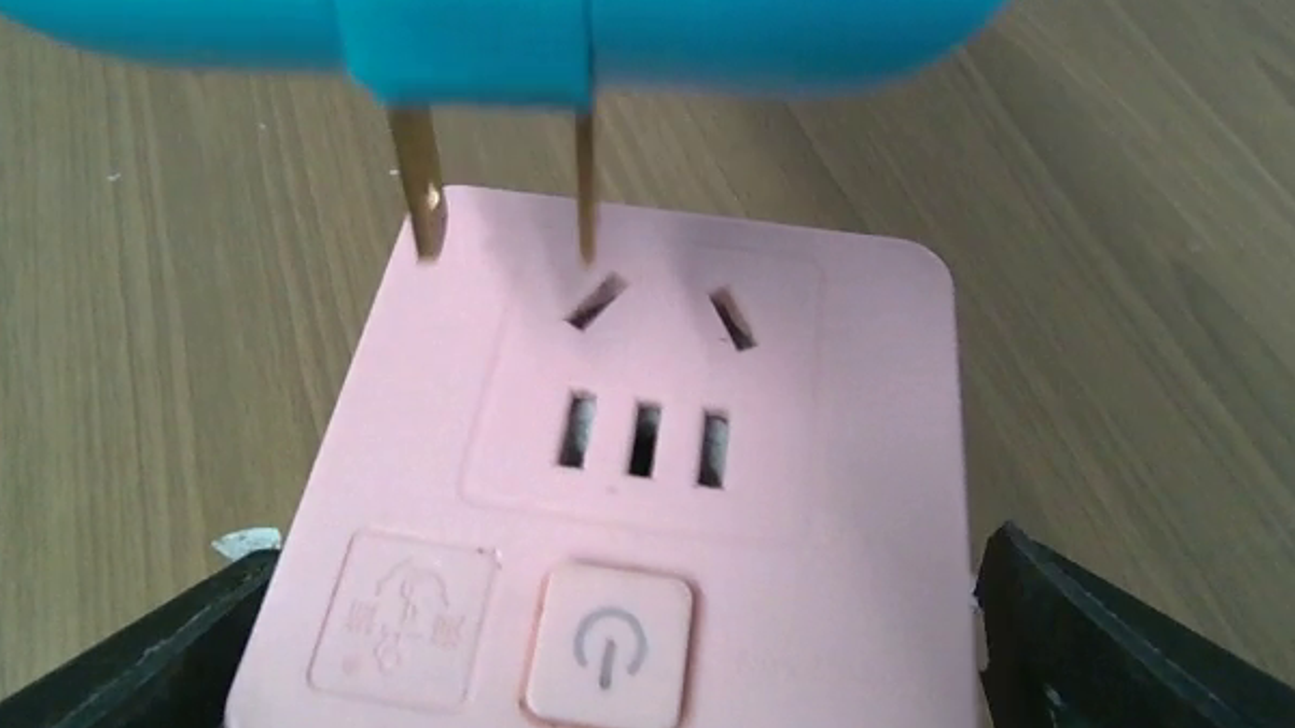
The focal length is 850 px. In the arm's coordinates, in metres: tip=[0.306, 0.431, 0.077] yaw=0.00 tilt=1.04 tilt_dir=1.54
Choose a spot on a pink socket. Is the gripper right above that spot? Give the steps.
Pink socket: pixel (662, 498)
Spot straight below the gripper: (647, 596)
Offset right in the picture: about 0.000 m
Offset up in the picture: about 0.001 m
Picture right, in the arm's axes = (cos(yaw), sin(yaw)) = (cos(0.00), sin(0.00)) = (1.000, 0.000)
Picture up, in the arm's axes = (-sin(yaw), cos(yaw)) = (0.000, 1.000)
Move = offset right * picture right + offset up * picture up = 0.000 * (1.000, 0.000) + 0.001 * (0.000, 1.000) = (0.000, 0.001) m
Goal = tip + move = (0.306, 0.431) + (0.000, 0.001) = (0.306, 0.432) m
Distance to move = sqrt(0.000^2 + 0.001^2) = 0.001 m
Lined up (within 0.02 m)? 0.001 < 0.02, so yes
